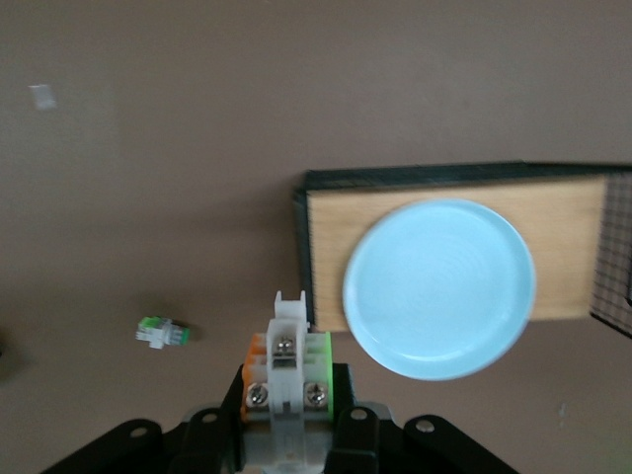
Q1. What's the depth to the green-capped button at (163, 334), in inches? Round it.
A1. 21 inches

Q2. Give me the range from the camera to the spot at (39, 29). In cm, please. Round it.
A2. 47 centimetres

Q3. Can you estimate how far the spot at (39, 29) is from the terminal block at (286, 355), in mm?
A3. 571 millimetres

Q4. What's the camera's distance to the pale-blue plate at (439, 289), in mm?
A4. 387 millimetres

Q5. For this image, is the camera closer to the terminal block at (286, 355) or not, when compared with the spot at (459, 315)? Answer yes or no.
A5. yes

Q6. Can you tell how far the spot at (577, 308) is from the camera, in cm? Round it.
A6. 40 centimetres

